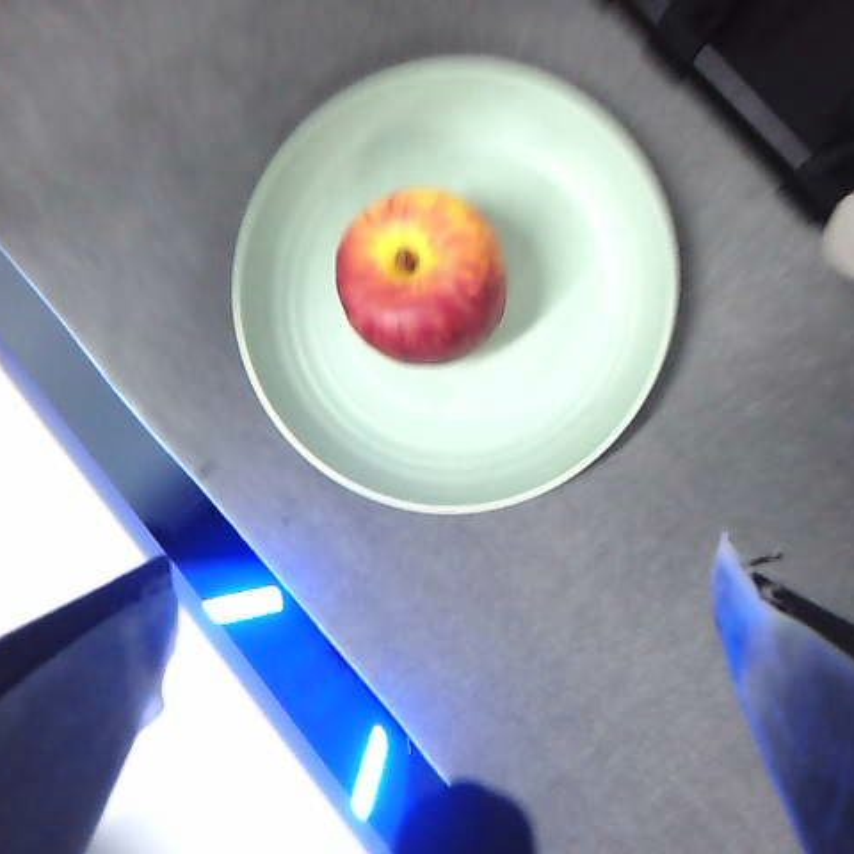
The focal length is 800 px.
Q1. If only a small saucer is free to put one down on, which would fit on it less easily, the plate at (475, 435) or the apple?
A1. the plate

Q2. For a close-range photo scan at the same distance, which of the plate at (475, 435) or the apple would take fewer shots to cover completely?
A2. the apple

